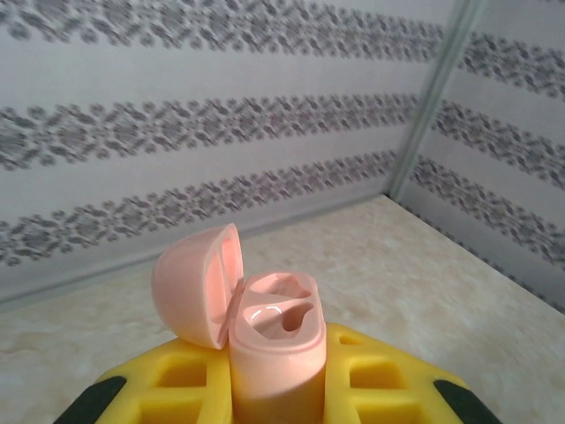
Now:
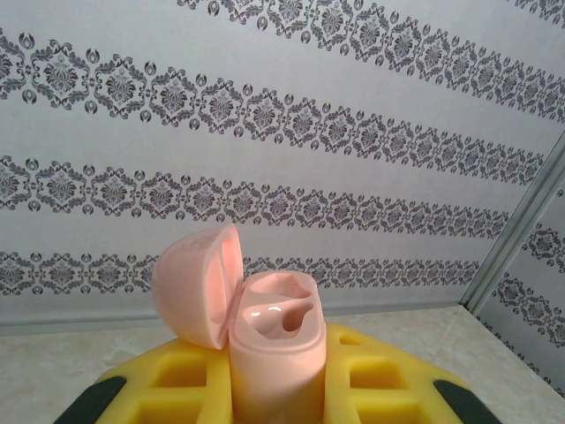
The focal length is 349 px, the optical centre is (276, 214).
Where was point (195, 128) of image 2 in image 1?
[24, 38]
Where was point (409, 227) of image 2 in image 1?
[323, 127]
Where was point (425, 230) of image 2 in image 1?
[339, 126]
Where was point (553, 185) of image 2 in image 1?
[453, 58]
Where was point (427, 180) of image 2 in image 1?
[333, 70]
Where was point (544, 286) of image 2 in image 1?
[452, 161]
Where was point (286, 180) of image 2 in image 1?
[173, 94]
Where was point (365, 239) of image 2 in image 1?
[280, 147]
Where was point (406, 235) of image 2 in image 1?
[321, 135]
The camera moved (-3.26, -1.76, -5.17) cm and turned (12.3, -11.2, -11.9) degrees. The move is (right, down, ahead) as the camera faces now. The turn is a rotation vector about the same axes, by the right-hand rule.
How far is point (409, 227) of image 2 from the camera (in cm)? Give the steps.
Same point in image 1: (323, 127)
Lens distortion: small
Corrected for the turn = (323, 127) rotated by (-12.3, 11.2, 11.9) degrees = (403, 220)
Disparity in y = 220 - 227 = -7 px, too small to triangulate
Estimated depth ~ 67.8 cm
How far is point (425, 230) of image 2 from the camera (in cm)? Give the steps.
Same point in image 1: (339, 126)
Lens distortion: small
Corrected for the turn = (339, 126) rotated by (-12.3, 11.2, 11.9) degrees = (420, 222)
Disparity in y = 222 - 230 = -8 px, too small to triangulate
Estimated depth ~ 69.7 cm
